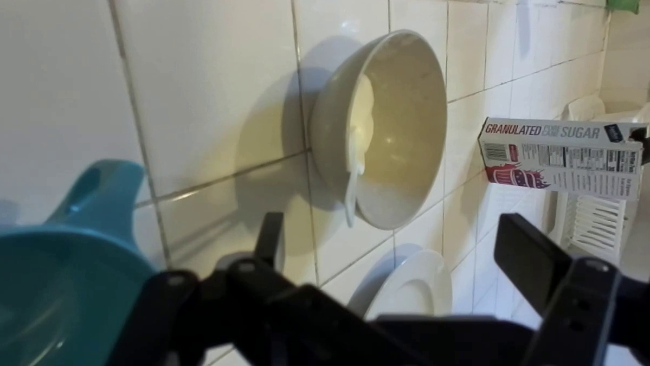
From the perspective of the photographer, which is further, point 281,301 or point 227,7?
point 227,7

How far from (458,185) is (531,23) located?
1.026ft

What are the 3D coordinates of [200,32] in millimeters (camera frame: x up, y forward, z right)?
(77, 201, -64)

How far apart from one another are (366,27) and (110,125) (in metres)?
0.202

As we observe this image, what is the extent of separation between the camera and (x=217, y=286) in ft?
0.370

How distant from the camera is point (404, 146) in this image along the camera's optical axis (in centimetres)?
30.3

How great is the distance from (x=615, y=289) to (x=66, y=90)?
0.201m

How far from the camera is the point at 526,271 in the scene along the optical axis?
0.140 m

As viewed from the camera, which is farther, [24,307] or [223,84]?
[223,84]

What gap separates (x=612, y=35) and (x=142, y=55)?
1.354 meters

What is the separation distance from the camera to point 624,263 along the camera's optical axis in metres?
1.018

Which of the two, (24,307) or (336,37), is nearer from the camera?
(24,307)

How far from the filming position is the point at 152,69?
186mm

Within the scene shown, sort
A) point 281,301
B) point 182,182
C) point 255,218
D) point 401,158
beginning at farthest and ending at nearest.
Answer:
point 401,158 > point 255,218 > point 182,182 > point 281,301

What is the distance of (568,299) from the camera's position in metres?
0.094

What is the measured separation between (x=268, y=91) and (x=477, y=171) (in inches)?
15.10

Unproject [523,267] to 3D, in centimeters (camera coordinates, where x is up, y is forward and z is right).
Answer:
(-3.0, 14.1, 7.0)

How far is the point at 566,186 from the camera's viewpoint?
509mm

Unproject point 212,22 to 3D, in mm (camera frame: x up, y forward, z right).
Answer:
(83, 205, -59)

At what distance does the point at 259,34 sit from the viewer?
0.229 metres

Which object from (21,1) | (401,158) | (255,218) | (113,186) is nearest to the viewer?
(113,186)

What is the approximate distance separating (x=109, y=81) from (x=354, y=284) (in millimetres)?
254

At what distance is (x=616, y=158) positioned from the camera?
1.437 ft
